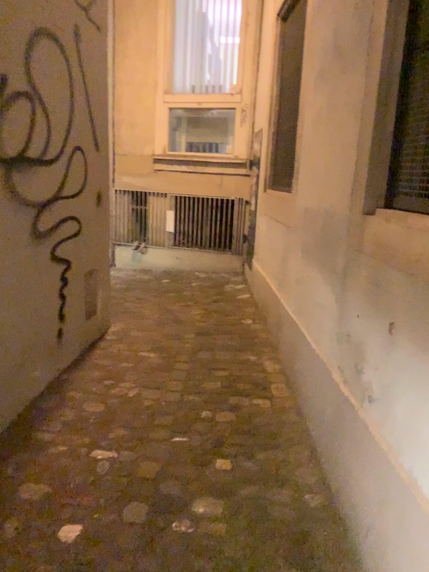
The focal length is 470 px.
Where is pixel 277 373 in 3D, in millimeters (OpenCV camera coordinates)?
(355, 523, 2639)

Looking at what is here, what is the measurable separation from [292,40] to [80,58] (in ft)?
4.49

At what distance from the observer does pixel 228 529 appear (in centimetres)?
158

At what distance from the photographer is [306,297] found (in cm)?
219

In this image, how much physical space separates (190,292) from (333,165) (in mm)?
2459

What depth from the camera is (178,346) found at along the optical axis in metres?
2.98

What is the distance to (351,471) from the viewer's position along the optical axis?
1484mm

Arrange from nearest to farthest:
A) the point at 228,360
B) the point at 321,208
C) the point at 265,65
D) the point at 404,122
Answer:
1. the point at 404,122
2. the point at 321,208
3. the point at 228,360
4. the point at 265,65

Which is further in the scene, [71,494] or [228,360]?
[228,360]

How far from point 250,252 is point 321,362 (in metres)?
2.91

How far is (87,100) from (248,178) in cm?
225

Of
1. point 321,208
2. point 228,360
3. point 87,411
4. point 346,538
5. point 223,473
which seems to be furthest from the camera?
point 228,360

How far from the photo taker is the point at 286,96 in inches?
124

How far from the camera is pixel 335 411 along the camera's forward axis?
5.49 ft

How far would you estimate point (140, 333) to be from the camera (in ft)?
10.5

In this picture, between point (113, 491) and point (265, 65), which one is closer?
point (113, 491)

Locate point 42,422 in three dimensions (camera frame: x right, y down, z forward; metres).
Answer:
(-0.76, 0.63, 2.08)

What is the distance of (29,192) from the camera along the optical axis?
2135 mm

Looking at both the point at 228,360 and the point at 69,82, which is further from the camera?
the point at 228,360

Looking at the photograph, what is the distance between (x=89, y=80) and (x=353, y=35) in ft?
5.13

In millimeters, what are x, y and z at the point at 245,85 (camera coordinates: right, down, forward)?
(313, -1894, 4586)

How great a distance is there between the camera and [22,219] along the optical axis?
2102 mm

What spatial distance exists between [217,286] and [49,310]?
216 cm
